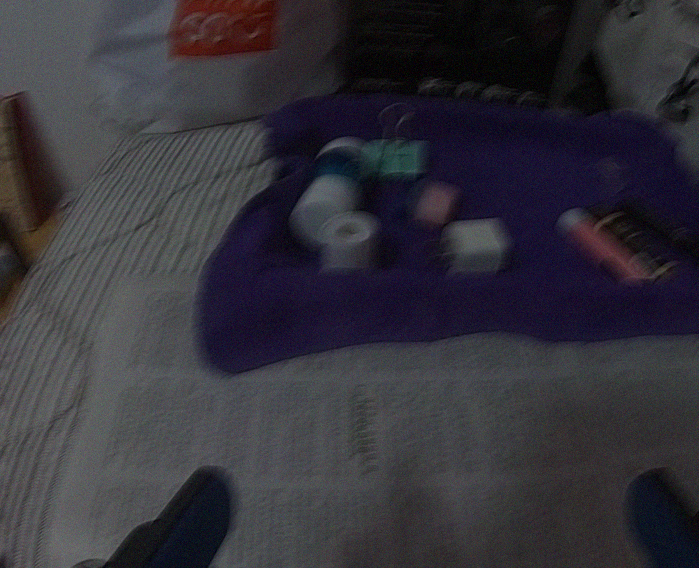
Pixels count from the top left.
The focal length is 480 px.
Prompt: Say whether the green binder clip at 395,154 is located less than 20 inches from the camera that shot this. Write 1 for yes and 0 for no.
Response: 1

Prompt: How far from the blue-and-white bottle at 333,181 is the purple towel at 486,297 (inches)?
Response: 4.7

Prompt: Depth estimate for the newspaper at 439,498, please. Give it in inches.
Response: 7.4

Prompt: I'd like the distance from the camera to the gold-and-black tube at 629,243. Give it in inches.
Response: 11.3

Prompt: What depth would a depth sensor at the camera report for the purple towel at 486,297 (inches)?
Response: 9.2

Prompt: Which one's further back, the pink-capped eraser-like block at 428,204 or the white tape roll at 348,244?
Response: pink-capped eraser-like block

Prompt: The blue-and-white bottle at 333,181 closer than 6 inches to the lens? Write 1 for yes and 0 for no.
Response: 0

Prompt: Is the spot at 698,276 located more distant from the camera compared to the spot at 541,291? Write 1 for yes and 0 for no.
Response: 1

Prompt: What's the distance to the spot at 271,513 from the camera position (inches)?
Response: 7.3

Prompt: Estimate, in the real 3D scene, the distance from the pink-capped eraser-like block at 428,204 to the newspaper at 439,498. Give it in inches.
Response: 7.2

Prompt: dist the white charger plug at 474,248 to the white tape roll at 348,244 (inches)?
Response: 2.8

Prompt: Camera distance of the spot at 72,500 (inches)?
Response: 7.4

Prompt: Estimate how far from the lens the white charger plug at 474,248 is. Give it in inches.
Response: 10.2

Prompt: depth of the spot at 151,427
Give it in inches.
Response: 8.5

